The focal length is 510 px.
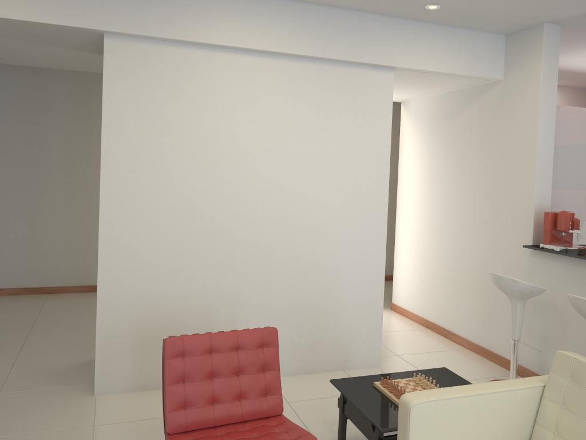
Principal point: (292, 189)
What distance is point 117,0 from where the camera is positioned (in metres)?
3.74

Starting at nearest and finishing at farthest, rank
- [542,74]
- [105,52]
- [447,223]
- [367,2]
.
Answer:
1. [105,52]
2. [367,2]
3. [542,74]
4. [447,223]

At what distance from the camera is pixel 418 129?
6.31 meters

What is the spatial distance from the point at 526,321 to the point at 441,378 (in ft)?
5.26

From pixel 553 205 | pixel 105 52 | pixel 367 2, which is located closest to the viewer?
pixel 105 52

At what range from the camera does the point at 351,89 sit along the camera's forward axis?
4501mm

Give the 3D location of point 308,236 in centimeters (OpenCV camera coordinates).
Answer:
(14, 41, 443)

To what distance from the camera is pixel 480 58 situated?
15.9ft

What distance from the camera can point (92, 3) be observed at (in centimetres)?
368

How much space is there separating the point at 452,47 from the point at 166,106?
268 centimetres

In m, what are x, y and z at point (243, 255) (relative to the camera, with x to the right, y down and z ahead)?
(-0.41, 0.54, 4.24)

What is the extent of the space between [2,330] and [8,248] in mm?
1706

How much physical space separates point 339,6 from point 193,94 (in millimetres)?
1439

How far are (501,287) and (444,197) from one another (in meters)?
1.75

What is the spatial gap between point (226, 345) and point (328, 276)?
1697 millimetres

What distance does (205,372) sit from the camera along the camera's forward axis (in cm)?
289

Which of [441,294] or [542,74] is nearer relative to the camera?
[542,74]

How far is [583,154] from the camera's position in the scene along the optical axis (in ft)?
16.2

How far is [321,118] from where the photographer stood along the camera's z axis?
14.5ft

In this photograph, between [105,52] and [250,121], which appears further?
[250,121]

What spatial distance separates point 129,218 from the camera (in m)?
3.92

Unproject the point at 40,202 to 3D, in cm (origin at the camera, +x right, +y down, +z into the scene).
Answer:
(-339, 17, 682)

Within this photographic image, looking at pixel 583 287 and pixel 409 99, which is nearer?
pixel 583 287
